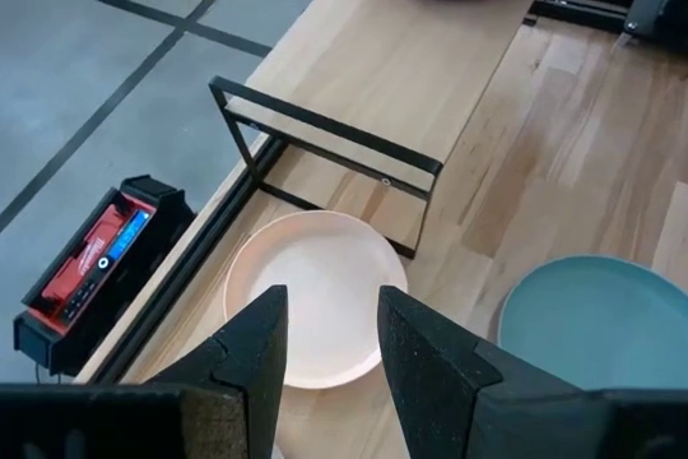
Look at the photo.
How far away is the pale pink plate at column 311, row 306 from the hand's fingertips, in cm? Leave out the unit. 32.7
